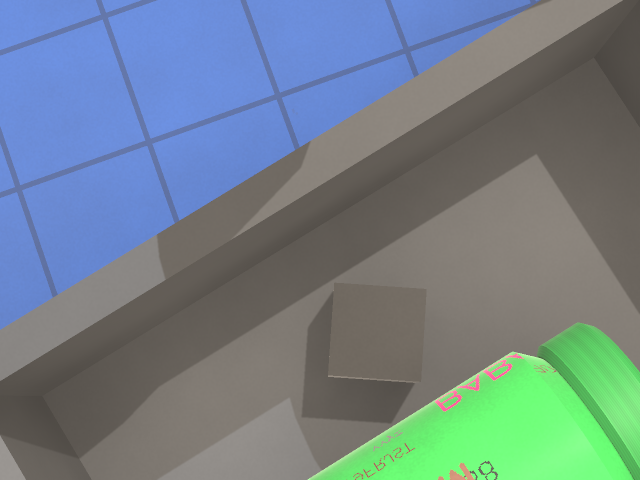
Input: Please verify whether the lens is less than 23 cm from the surface at <519, 92>. True or false?
Output: false
Input: What is the Euclidean distance between the cube located at <377, 332> and the surface at <382, 341>? Measure in cm.
Output: 0.3 cm
Input: Tell me how far into the scene the cube located at <377, 332> sits, measured from the camera. Measure in cm.
Output: 35.9 cm
